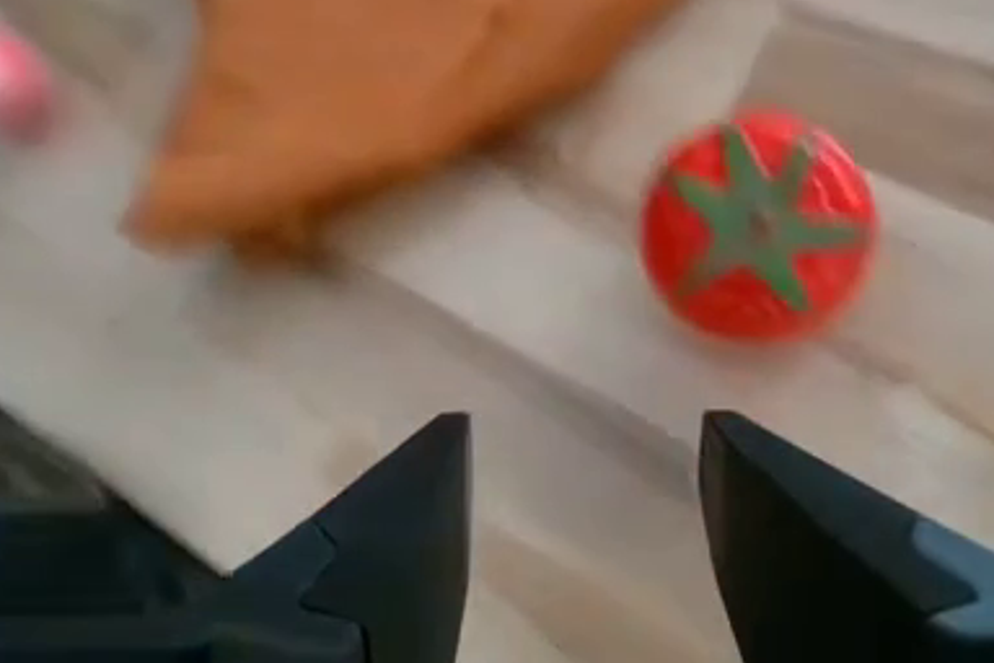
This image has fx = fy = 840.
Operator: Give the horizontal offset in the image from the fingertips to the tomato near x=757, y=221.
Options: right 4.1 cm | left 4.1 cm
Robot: right 4.1 cm
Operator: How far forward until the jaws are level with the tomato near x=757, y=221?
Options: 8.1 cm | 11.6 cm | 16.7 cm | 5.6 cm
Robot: 8.1 cm
